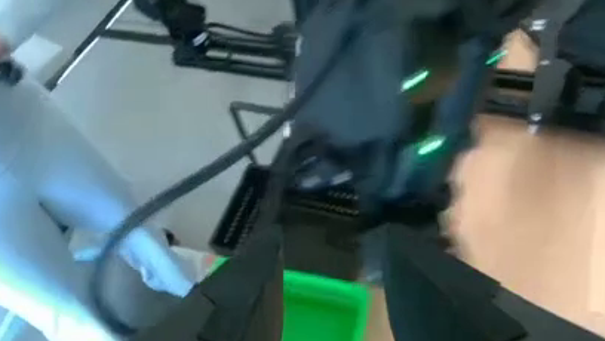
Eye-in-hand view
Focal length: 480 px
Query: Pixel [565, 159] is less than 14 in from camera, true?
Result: no
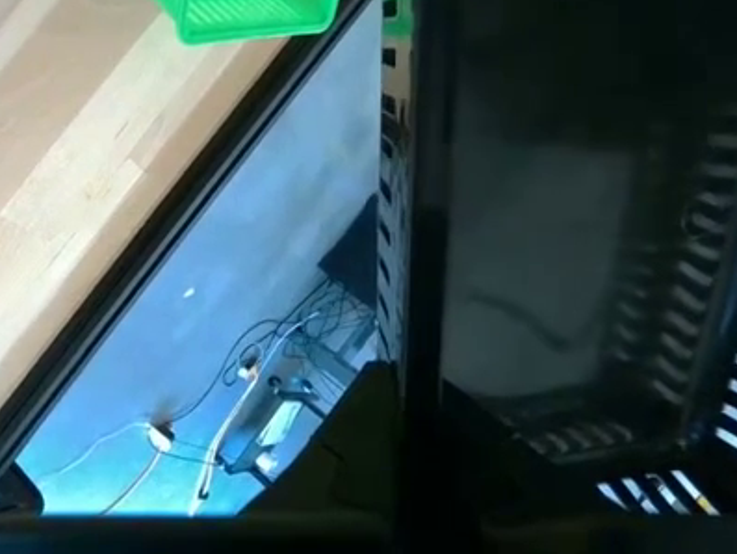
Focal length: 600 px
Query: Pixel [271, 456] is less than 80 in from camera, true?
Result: no
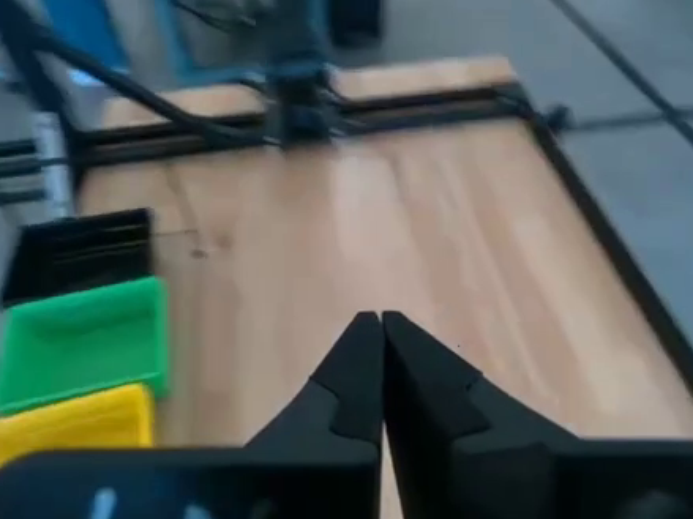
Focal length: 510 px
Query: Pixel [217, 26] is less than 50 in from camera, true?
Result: no
